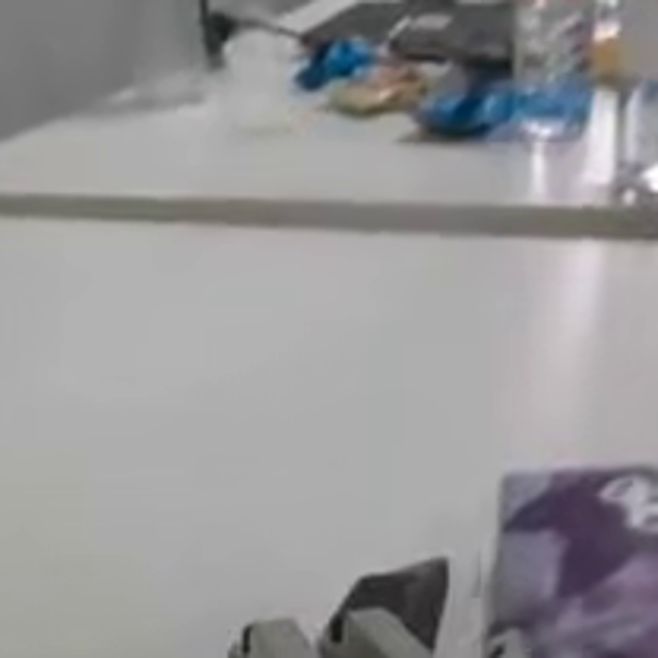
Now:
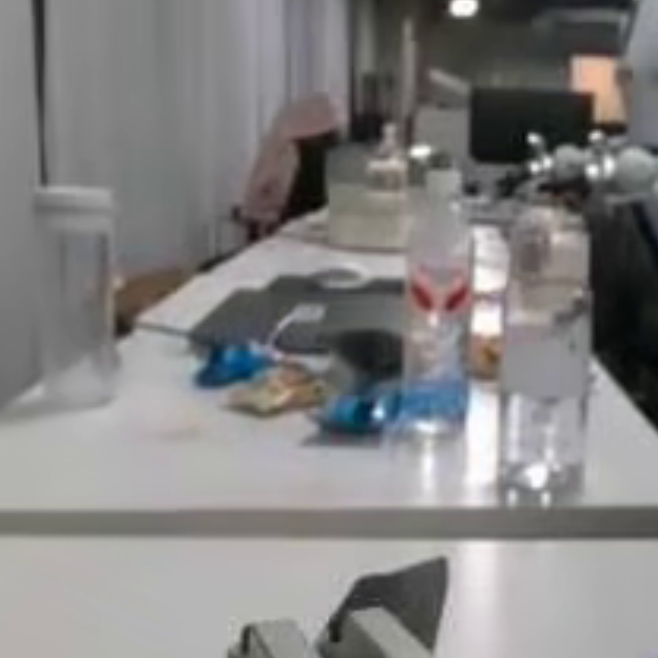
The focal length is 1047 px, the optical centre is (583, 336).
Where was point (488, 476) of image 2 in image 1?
[603, 176]
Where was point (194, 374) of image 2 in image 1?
[297, 75]
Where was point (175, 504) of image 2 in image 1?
[243, 195]
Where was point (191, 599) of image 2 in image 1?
[233, 288]
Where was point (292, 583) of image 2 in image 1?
[352, 277]
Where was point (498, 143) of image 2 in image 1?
out of view
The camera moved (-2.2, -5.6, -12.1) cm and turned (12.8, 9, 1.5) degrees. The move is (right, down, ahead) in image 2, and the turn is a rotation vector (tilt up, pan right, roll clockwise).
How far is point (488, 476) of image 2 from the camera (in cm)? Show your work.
Match in image 1: (603, 176)
Lens distortion: small
With the camera's turn undone = (603, 176) rotated by (-12.8, -9, -1.5) degrees = (436, 413)
Parallax in y = 413 - 476 = -63 px
Pixels from centre = 413 - 336 = 77 px
Depth = (focal length * move down - pixels from centre * move ahead) / parallax = (1047 * (-5.6) - 77 * (-12.1)) / (-63) = (-5863.2 - (-931.7)) / (-63) = -4931.5 / (-63) = 78.3 cm
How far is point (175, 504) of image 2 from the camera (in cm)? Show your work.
Match in image 1: (243, 195)
Lens distortion: small
With the camera's turn undone = (243, 195) rotated by (-12.8, -9, -1.5) degrees = (50, 441)
Parallax in x = 50 - 175 = -125 px
Pixels from centre = 50 - 583 = -533 px
Depth = (focal length * move right - pixels from centre * move ahead) / parallax = (1047 * (-2.2) - (-533) * (-12.1)) / (-125) = (-2303.4 - 6449.3) / (-125) = -8752.7 / (-125) = 70.0 cm
